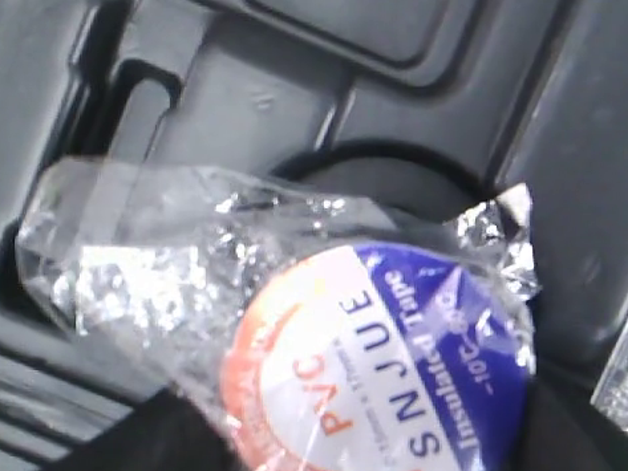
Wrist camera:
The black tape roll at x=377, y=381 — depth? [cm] approximately 9.7 centimetres
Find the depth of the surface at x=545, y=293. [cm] approximately 12.4 centimetres
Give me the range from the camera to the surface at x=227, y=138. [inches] approximately 5.3 inches
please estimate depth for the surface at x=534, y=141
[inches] approximately 4.8 inches
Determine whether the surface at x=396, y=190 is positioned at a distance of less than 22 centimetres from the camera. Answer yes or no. yes
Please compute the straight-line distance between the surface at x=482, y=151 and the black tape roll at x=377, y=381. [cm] approximately 5.5 centimetres
